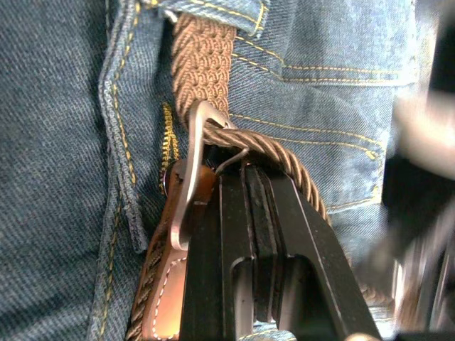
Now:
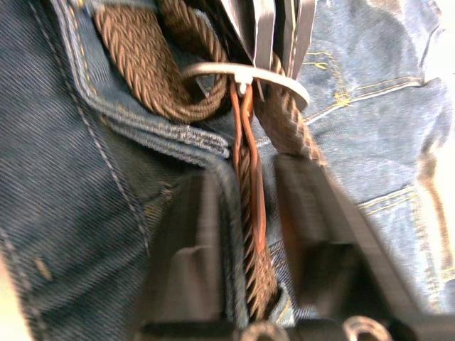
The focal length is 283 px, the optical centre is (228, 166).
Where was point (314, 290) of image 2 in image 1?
on the gripper
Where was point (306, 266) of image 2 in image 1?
on the gripper
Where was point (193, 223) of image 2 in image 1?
on the gripper
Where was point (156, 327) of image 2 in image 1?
on the gripper
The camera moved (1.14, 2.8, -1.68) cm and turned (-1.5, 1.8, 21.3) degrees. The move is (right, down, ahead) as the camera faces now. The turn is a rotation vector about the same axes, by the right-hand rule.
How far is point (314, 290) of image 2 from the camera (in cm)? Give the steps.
Match in image 1: it moves with the camera, so can't triangulate
Depth by eye ~ 6.4 cm
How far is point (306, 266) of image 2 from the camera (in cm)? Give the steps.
Match in image 1: it moves with the camera, so can't triangulate
Depth by eye ~ 6.2 cm
